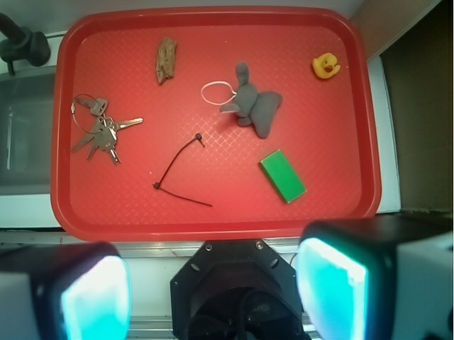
> Point to the tiny yellow rubber duck, then give the depth in inches.
(326, 66), 12 in
> Give a pixel on a green block, and its distance along the optical axis in inches.
(283, 176), 11 in
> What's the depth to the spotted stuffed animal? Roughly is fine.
I can't tell, because I don't see any spotted stuffed animal.
> Give a pixel on the gray animal, and its distance along the optical axis in inches.
(257, 107), 11 in
